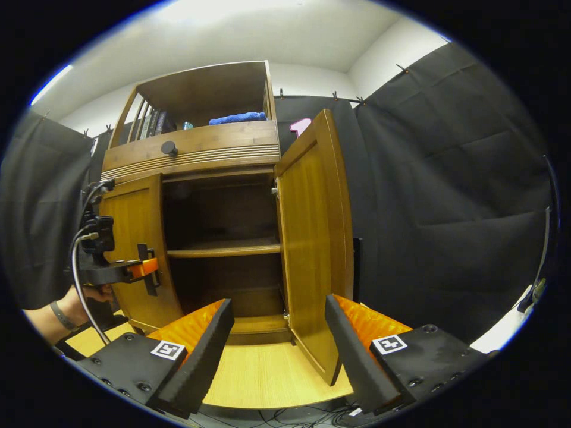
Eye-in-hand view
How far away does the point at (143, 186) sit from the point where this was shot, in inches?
14.9
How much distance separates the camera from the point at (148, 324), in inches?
15.2
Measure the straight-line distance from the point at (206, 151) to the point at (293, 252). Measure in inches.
14.0
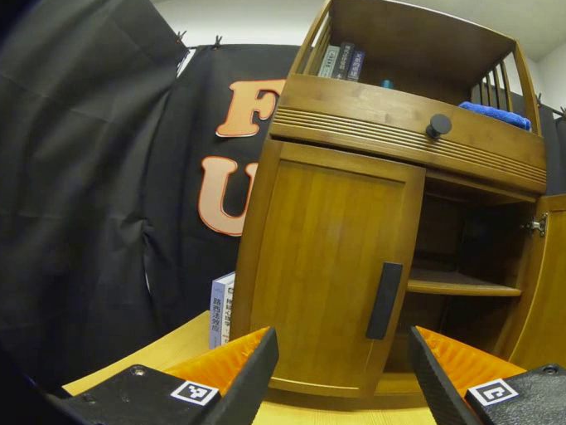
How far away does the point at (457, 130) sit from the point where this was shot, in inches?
15.1
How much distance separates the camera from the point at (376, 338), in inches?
14.3
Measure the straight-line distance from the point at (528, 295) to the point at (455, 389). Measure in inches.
18.7
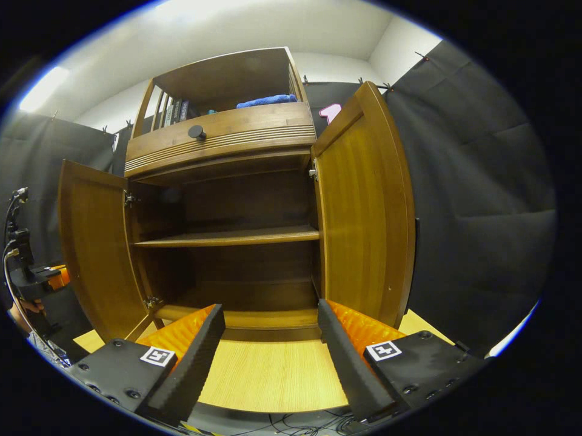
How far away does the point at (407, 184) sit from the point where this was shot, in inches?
5.8
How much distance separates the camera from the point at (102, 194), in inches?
12.3
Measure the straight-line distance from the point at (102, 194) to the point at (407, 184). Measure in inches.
23.8
